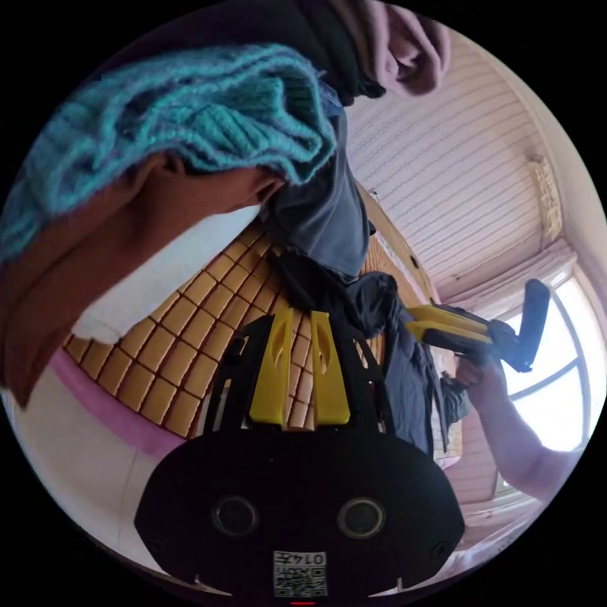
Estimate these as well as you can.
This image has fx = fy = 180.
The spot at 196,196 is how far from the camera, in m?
Approximately 0.076 metres.
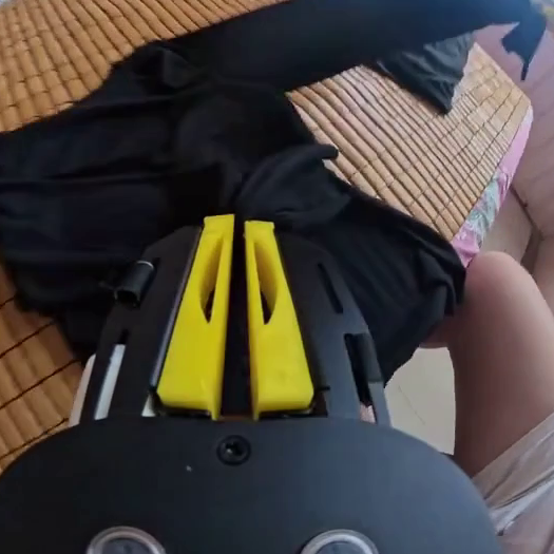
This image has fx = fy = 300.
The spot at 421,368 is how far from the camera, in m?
Approximately 0.940 metres.
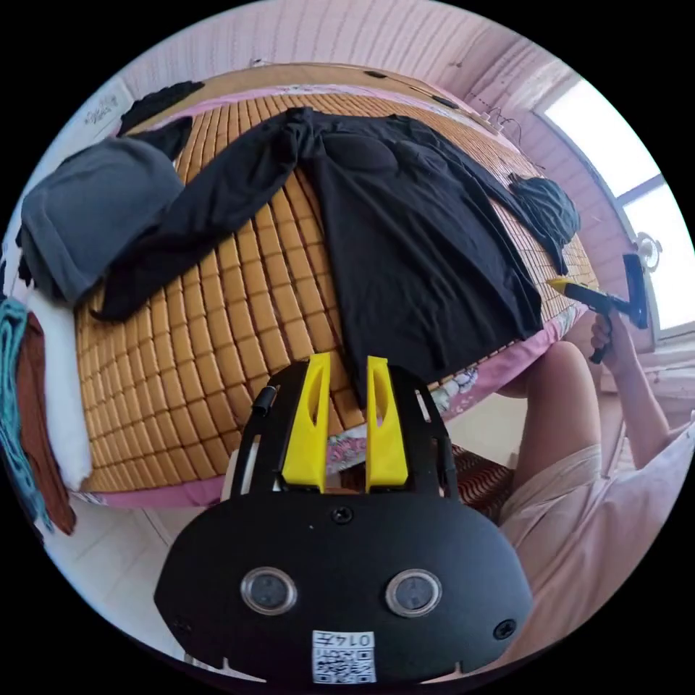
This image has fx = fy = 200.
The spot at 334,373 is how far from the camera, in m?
Approximately 0.196 metres.
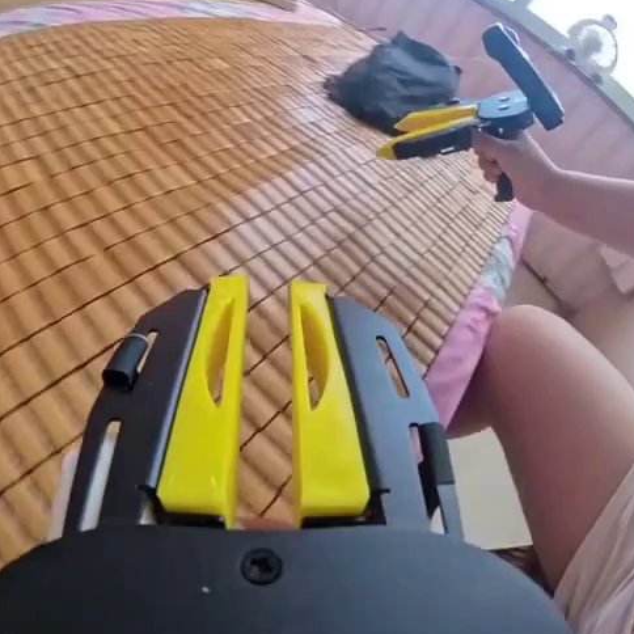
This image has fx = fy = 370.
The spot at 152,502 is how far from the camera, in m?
Approximately 0.062 metres.
